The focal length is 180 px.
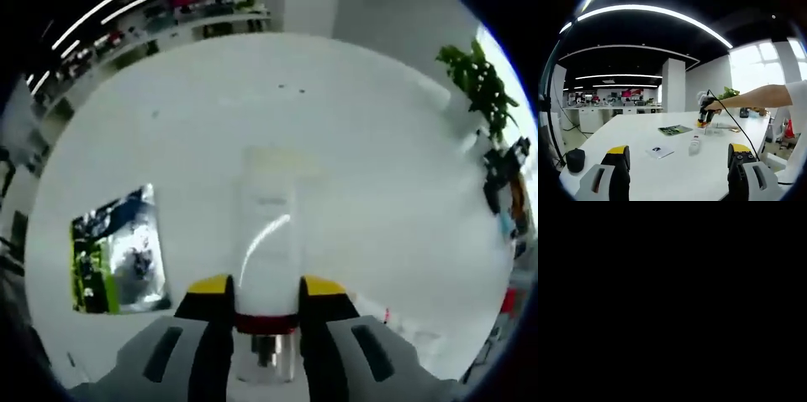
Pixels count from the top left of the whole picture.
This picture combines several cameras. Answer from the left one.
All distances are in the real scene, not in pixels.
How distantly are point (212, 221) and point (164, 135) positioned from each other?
148 mm

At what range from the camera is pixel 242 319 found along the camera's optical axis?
0.267 ft

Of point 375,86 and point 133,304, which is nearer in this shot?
point 133,304

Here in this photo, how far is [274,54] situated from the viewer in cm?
34.9

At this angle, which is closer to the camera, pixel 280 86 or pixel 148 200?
pixel 148 200

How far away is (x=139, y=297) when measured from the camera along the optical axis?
0.116m

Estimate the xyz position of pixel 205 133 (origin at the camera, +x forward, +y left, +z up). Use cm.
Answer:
(20.3, 7.7, 8.5)

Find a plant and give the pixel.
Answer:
[479,75]

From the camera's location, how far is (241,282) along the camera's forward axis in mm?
93

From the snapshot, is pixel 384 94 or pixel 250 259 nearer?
pixel 250 259

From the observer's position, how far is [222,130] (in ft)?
0.671

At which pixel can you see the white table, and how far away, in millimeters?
[378, 151], 204 millimeters

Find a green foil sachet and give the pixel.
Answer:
(113, 251)

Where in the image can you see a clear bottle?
[265, 226]

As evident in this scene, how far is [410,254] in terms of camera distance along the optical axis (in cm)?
14.3

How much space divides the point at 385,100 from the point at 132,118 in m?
0.511

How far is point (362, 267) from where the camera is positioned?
5.47 inches

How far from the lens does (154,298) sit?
118mm

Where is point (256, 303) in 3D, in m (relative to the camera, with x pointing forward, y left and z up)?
(0.086, 0.006, -0.057)

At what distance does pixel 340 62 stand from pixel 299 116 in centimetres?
35.5

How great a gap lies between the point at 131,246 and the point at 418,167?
15.36 inches
